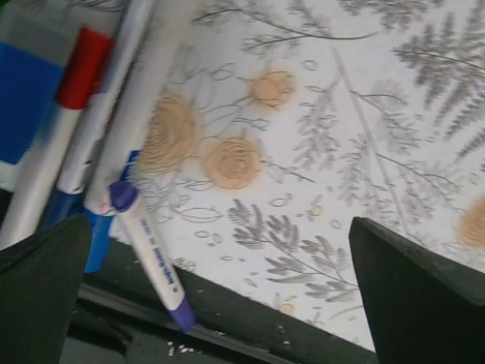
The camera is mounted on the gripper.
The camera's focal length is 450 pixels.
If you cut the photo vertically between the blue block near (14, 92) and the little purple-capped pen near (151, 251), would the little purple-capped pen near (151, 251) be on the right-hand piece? Yes
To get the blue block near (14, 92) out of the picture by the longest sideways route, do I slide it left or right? Right
